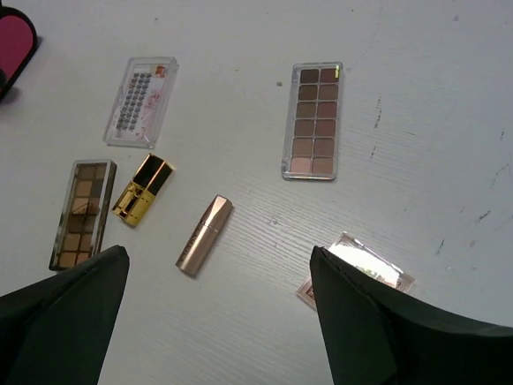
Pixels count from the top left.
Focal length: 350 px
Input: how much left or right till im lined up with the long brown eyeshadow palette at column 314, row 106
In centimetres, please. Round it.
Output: right: 9cm
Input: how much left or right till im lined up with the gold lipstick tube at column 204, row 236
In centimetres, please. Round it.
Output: left: 2cm
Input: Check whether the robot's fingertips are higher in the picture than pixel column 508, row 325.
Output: yes
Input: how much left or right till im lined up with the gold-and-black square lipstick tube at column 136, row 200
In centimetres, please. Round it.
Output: left: 9cm
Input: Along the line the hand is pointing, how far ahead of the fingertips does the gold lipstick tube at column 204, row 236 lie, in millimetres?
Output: 115mm
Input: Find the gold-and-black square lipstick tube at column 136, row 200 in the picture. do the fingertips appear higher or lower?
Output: lower
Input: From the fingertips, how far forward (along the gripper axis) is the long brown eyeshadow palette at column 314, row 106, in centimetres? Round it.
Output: 23cm
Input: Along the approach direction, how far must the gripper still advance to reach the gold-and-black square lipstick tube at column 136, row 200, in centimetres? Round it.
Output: 15cm
